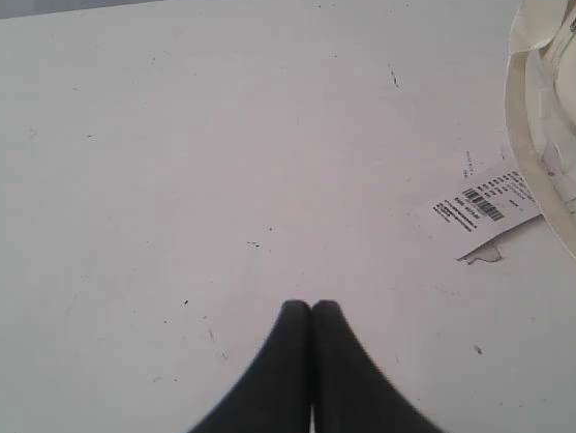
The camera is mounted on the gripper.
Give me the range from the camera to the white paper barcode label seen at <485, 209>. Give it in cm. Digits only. 32.5
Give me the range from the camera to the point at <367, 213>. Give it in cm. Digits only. 33.6
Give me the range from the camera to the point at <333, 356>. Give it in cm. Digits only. 9.0
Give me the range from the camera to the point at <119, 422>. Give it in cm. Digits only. 25.6
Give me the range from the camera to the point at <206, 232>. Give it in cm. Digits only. 34.5
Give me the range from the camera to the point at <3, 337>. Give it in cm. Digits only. 30.2
